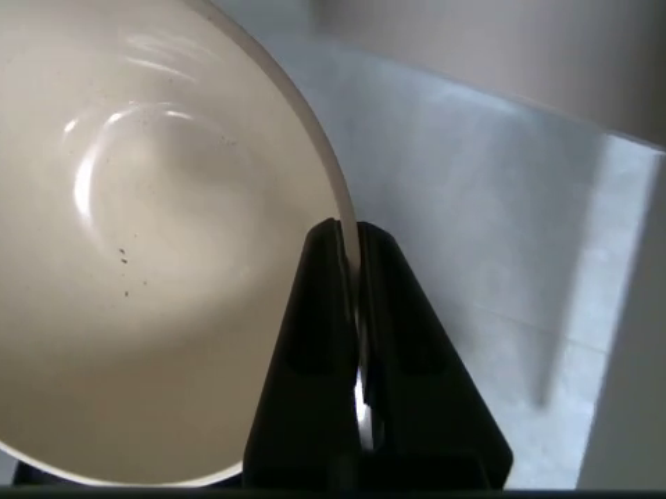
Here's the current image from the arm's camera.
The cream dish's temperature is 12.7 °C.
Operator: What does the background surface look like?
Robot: It is a pale grey, tile-like surface with faint lines and some shadows.
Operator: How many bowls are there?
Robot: Just one.
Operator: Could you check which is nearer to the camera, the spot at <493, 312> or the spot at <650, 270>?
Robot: The spot at <650, 270>.
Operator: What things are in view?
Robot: A cream-coloured bowl with a few dark specks in it, two black gripper fingers holding its rim, and a blurry grey surface behind.
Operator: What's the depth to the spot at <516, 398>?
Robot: 25.4 inches.
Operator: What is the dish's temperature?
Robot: The dish's temperature is 12.7 °C.
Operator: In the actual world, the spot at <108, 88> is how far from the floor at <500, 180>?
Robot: 20.8 inches.
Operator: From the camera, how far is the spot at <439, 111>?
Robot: 22.9 inches.
